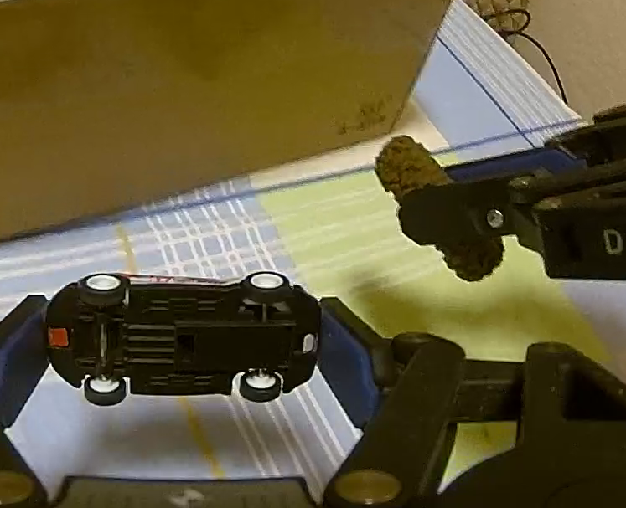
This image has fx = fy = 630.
Relative to the surface at (197, 74), how far back does the surface at (310, 218) sit? Answer in a sentence.
Answer: Taking the surface at (197, 74) as the reference, the surface at (310, 218) is farther away by 8.4 cm.
Can you tell how far the surface at (302, 171) is from the camera? Answer in a sentence.
Answer: The range from the camera to the surface at (302, 171) is 34.3 cm.
Range to the surface at (416, 23)? Answer in a sentence.
Answer: Judging by eye, the surface at (416, 23) is 30.2 cm from the camera.
How far back from the lens is the surface at (594, 139)? Answer in a sentence.
Answer: The camera sees the surface at (594, 139) at a depth of 20.3 cm.
Which is closer: the surface at (110, 102), the surface at (46, 328)? Answer in a sentence.
Answer: Of the surface at (110, 102) and the surface at (46, 328), the camera is closer to the surface at (46, 328).
Quick check: how far is the surface at (310, 218) from the surface at (416, 23)? Answer in a sentence.
Answer: The surface at (310, 218) and the surface at (416, 23) are 11.4 cm apart.
